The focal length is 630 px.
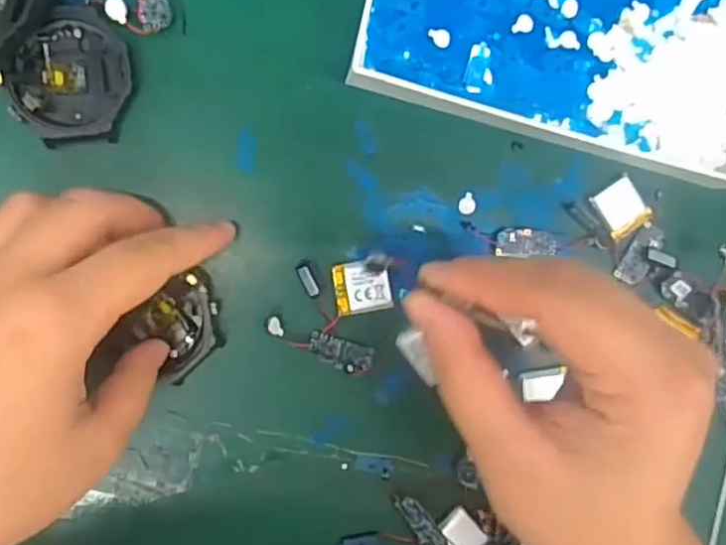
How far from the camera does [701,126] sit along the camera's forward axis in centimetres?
28.0

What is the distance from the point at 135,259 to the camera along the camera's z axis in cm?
20.5

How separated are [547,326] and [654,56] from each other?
0.160m

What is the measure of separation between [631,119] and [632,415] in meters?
0.154

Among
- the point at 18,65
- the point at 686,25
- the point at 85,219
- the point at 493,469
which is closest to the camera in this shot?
the point at 493,469

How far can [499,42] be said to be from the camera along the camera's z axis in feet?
0.873

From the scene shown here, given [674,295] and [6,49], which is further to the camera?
[674,295]

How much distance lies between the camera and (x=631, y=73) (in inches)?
10.70

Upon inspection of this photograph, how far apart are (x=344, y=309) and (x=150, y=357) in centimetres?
8.0

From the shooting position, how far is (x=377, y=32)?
0.854ft

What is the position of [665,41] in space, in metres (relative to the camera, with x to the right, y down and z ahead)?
(0.128, -0.098, 0.271)

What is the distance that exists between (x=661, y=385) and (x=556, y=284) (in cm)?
3.6

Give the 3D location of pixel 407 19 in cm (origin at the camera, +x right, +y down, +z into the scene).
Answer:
(1.8, -10.5, 26.0)

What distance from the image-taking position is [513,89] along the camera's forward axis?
0.886 ft

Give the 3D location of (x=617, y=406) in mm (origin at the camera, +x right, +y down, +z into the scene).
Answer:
(67, 35, 171)

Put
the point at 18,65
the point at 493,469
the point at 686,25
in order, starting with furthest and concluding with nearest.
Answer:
the point at 686,25, the point at 18,65, the point at 493,469

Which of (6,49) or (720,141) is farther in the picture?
(720,141)

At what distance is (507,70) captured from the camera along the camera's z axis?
10.56 inches

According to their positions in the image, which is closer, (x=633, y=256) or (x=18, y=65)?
(x=18, y=65)

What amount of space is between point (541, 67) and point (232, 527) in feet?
0.785

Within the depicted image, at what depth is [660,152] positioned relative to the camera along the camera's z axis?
0.909 ft

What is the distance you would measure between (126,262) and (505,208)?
0.525ft

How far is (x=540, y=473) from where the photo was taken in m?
0.183
